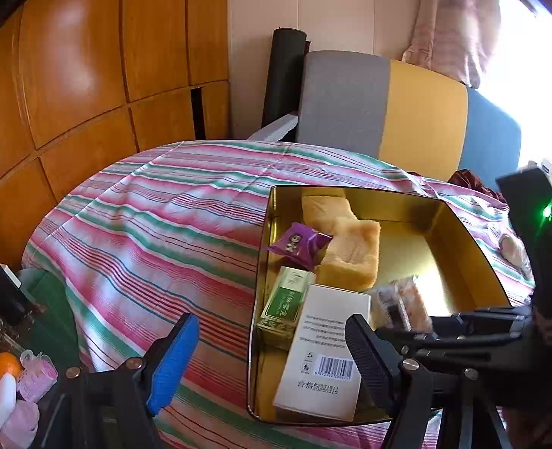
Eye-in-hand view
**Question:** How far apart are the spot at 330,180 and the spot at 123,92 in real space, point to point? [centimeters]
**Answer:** 77.0 cm

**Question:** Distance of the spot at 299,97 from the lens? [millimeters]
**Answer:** 1014 mm

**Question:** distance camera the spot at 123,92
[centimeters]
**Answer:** 59.9 cm

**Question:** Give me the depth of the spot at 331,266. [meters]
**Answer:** 0.213 m

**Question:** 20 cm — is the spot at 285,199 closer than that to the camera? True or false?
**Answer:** False

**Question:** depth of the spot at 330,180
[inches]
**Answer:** 17.2 in

